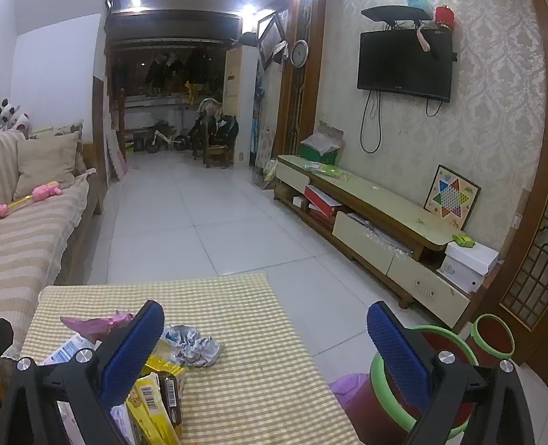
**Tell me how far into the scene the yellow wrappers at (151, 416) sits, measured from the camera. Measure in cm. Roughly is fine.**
approx. 19 centimeters

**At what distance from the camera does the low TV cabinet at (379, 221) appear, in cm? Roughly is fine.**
approx. 126 centimeters

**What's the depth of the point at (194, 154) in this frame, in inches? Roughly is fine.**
approx. 140 inches

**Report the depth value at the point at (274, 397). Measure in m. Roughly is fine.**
approx. 0.30 meters

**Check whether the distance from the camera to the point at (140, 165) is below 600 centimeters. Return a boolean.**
true

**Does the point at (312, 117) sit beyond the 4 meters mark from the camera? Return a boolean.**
false

